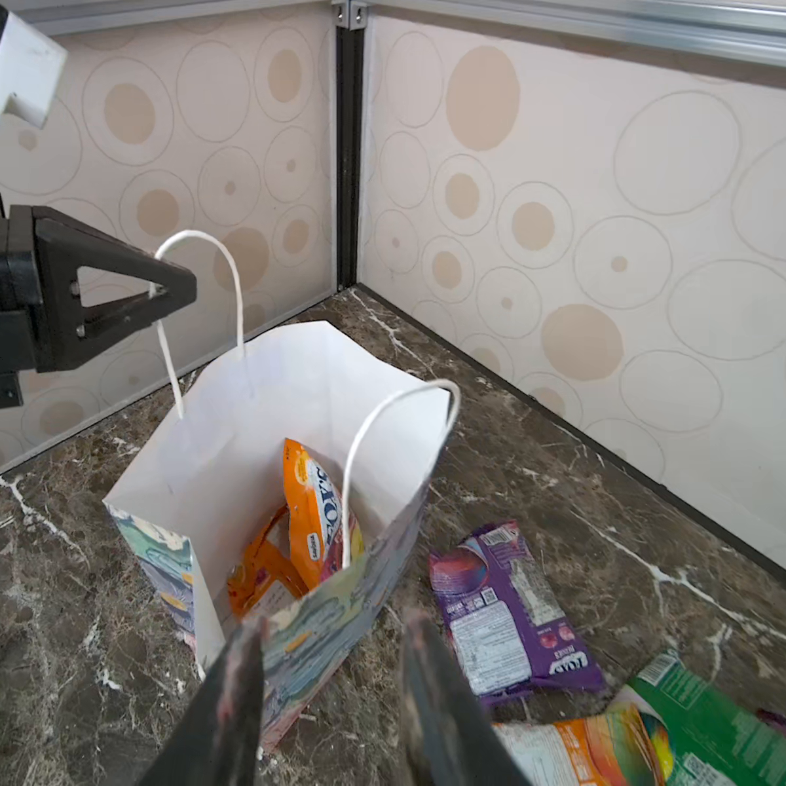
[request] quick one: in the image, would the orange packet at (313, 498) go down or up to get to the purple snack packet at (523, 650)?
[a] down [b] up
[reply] a
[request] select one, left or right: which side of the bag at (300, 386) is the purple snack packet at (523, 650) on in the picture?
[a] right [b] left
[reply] a
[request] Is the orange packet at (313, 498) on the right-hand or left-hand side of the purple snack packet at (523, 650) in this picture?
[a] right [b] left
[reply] b
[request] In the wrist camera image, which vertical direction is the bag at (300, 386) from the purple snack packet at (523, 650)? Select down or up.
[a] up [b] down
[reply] a
